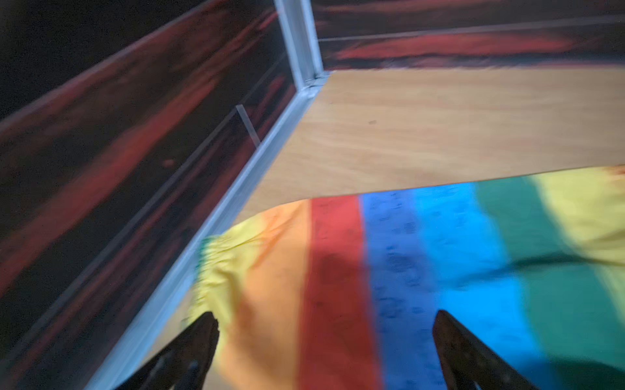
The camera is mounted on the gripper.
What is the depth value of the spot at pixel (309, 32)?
about 40.3 centimeters

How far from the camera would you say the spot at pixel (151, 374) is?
about 6.2 centimeters

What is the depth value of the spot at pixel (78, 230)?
about 19.5 centimeters

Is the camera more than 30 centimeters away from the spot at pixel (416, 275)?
nope

